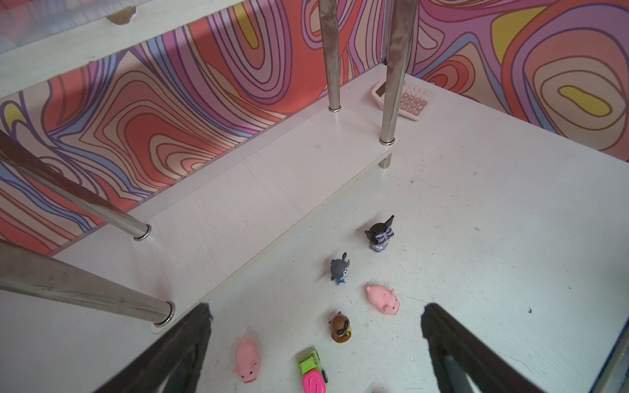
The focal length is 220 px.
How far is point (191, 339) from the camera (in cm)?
8.2
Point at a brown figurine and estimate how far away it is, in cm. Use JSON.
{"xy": [341, 330], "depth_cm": 28.4}
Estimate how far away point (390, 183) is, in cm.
46.1
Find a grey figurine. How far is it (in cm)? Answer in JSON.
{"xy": [339, 265], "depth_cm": 33.6}
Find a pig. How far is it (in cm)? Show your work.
Pixel: (383, 298)
Edges: (367, 294), (399, 304)
Size in the image = sqrt((399 - 367)^2 + (304 - 294)^2) = 34 px
Physical size ≈ 4.6 cm
Distance = focal length * physical size / size in the image = 220 * 4.6 / 34 = 29.8 cm
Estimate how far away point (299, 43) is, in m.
0.592
